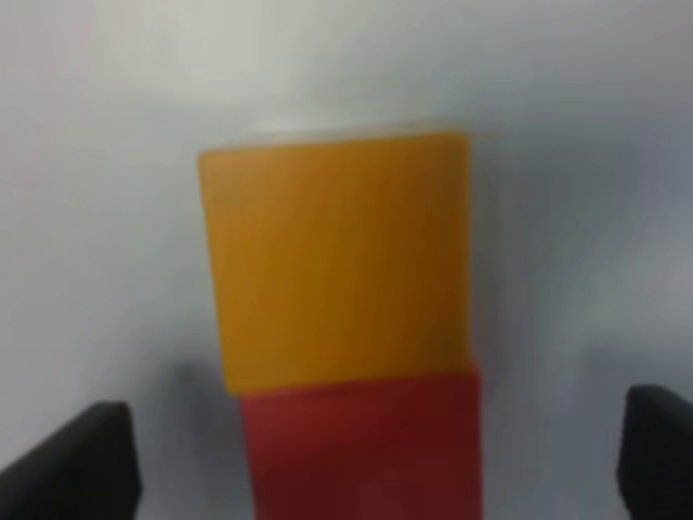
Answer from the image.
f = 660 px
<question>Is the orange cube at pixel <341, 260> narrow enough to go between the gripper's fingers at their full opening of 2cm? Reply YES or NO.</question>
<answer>NO.</answer>
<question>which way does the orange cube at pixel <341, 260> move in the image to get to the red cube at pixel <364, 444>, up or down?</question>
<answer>Down.</answer>
